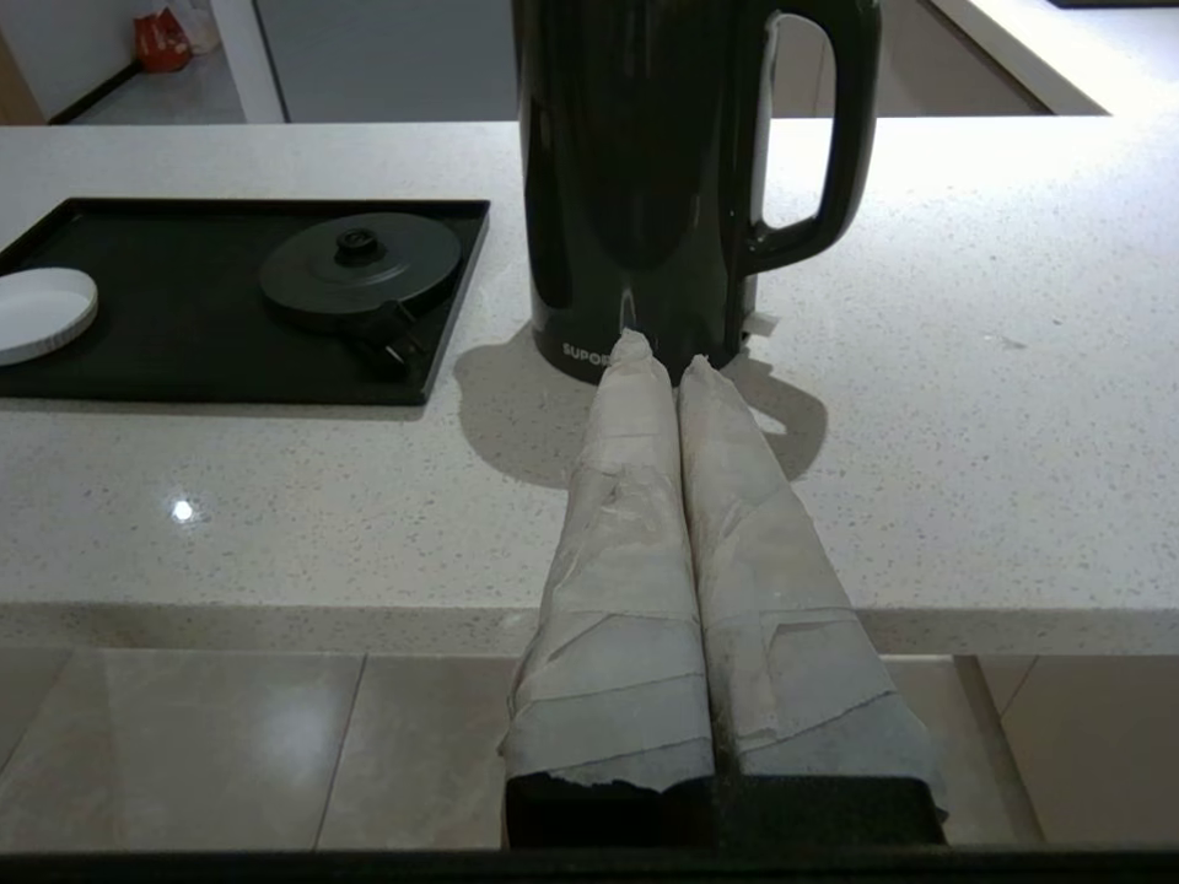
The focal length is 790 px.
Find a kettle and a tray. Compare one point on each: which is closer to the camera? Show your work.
Kettle: at (665, 186), depth ≈ 38.6 cm
Tray: at (172, 319), depth ≈ 52.8 cm
Compare the depths: 38.6 < 52.8
Closer to the camera: kettle
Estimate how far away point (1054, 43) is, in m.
0.948
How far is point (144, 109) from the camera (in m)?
3.122
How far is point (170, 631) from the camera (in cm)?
36.8
